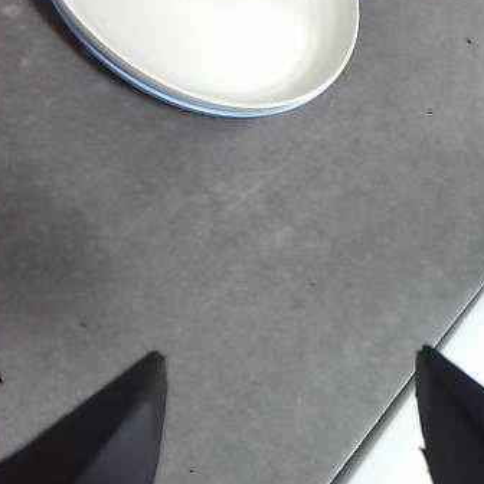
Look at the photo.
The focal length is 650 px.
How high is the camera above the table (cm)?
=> 32.9
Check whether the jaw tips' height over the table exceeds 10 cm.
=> yes
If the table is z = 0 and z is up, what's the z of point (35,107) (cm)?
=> 0.0
